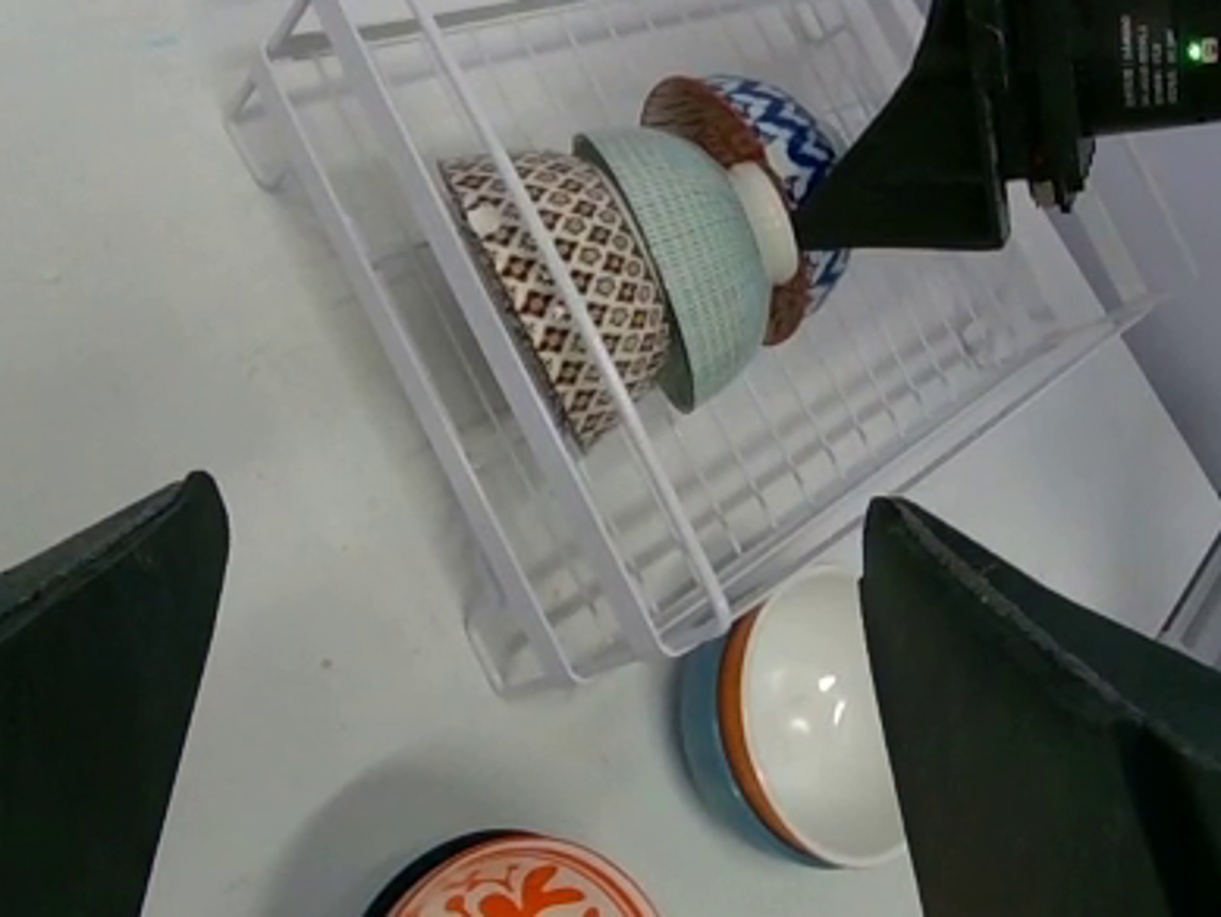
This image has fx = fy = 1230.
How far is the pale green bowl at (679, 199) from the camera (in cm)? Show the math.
Physical span ≈ 9.8 cm
Opposite edges: (642, 131), (733, 382)
Span in the image = sqrt((733 - 642)^2 + (382 - 131)^2) = 267 px
Depth = focal length * physical span / span in the image = 1230 * 9.8 / 267 = 45.1 cm
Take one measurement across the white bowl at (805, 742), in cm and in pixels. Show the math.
Physical span ≈ 10.7 cm
Opposite edges: (777, 594), (830, 866)
Span in the image = sqrt((830 - 777)^2 + (866 - 594)^2) = 277 px
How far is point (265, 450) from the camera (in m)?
0.452
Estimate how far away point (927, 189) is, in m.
0.418
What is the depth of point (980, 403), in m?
0.699
